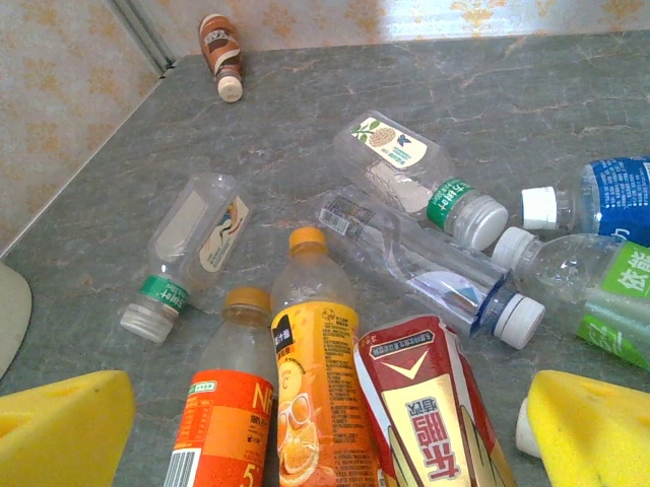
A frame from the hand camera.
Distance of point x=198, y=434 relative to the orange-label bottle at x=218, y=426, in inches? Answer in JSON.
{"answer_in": 0.5}
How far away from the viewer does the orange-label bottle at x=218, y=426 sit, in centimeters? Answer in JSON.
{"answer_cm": 24.0}
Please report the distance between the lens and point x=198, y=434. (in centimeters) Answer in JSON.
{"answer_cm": 23.8}
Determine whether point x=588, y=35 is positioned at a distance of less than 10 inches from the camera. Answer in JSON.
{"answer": false}
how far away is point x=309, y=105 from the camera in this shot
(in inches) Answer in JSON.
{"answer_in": 19.9}
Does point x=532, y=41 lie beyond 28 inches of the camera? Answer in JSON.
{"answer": false}
